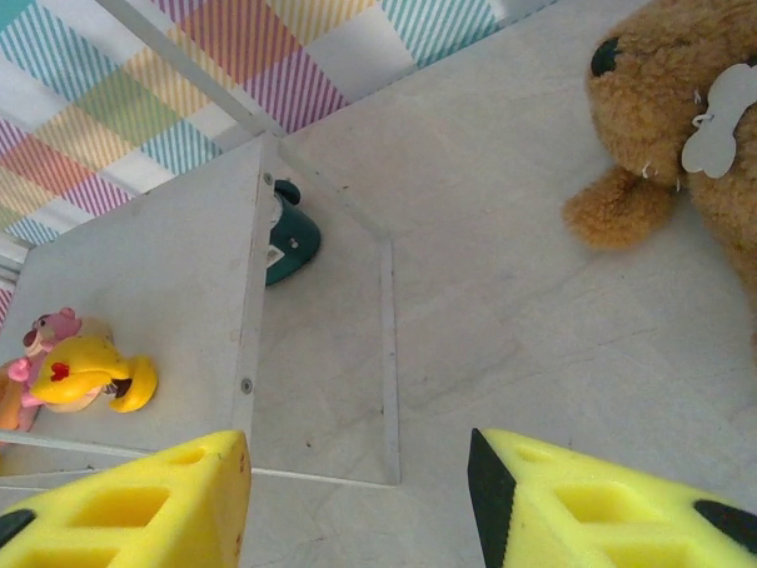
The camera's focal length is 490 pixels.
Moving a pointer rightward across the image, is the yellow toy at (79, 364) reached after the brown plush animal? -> no
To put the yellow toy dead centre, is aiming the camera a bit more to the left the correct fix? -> yes
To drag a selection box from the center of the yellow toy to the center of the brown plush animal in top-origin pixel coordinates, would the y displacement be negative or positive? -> negative
